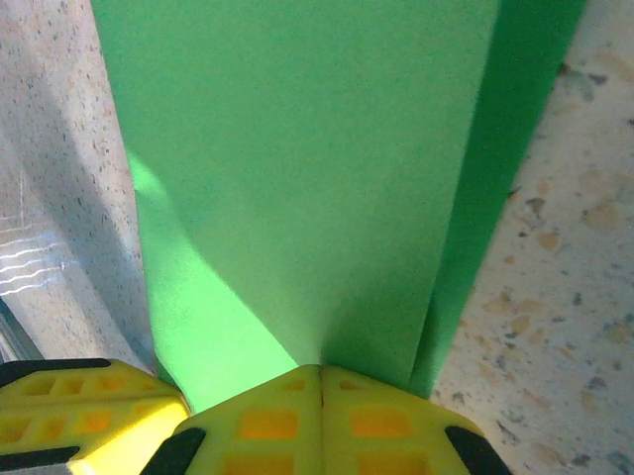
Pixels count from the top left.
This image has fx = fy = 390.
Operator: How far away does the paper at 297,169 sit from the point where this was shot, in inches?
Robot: 3.1
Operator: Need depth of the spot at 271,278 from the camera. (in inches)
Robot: 3.7
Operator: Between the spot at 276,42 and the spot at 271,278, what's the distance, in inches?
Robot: 2.0
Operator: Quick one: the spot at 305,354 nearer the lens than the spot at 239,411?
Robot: no
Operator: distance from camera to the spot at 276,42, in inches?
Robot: 2.9
